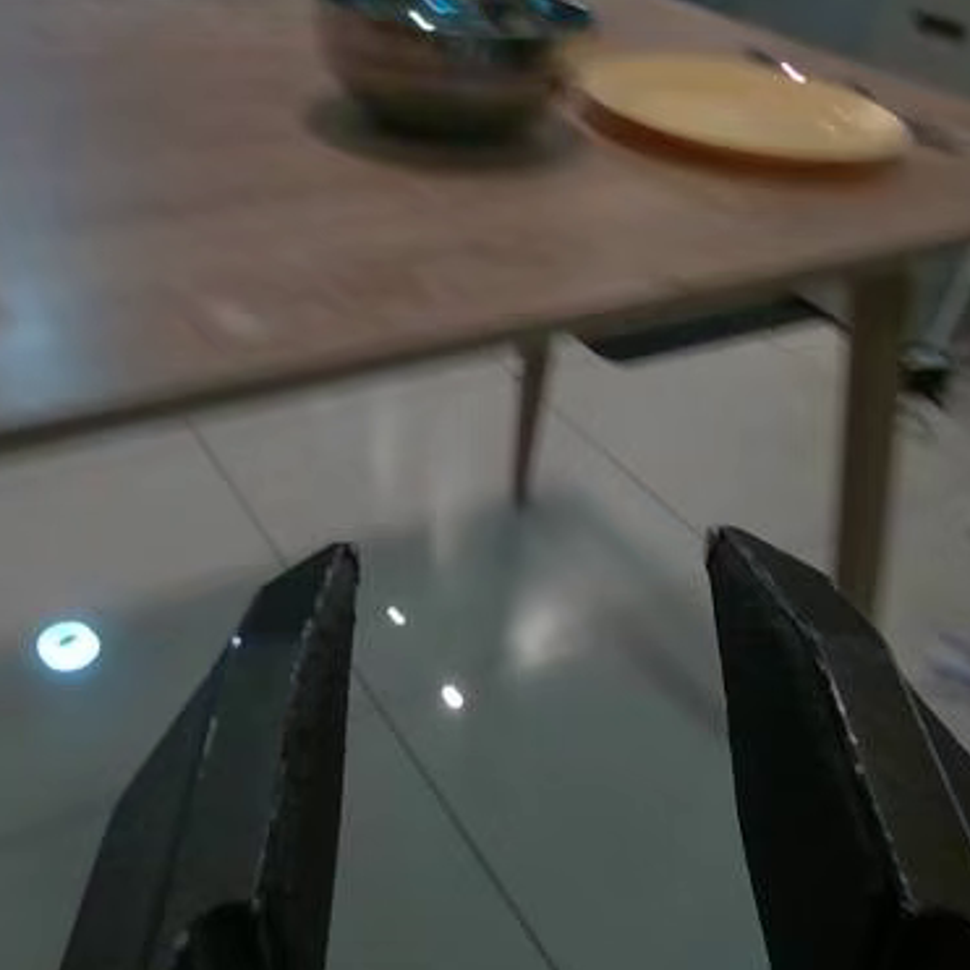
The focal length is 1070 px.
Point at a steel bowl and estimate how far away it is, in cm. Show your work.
Location: (451, 58)
Edges: (324, 50), (562, 61)
Size in pixels = √((562 − 324)² + (61 − 50)²) = 238 px
Actual size ≈ 12.8 cm
Distance from the camera = focal length × actual size ÷ size in pixels = 1070 × 12.8 ÷ 238 = 57.5 cm
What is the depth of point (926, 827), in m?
0.07
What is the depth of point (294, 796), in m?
0.08
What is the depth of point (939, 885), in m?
0.07
